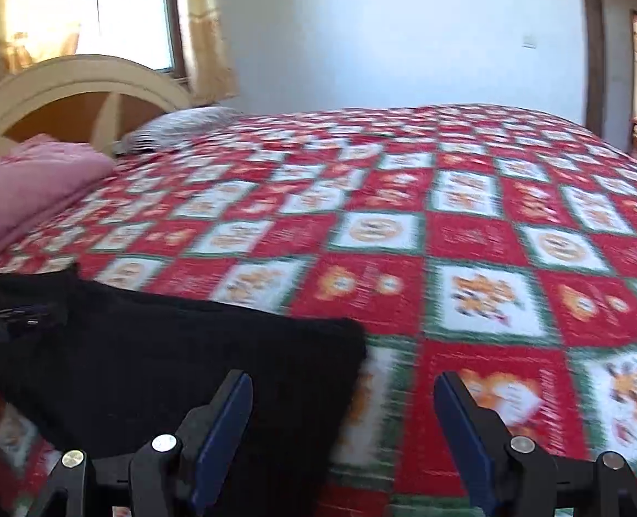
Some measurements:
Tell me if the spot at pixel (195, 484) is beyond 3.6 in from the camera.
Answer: No
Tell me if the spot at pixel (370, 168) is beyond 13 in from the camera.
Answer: Yes
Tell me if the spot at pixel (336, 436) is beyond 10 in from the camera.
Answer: No
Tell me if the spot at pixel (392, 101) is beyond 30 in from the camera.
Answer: Yes
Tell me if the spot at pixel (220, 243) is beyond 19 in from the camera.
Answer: No
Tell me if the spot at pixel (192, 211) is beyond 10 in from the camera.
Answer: Yes
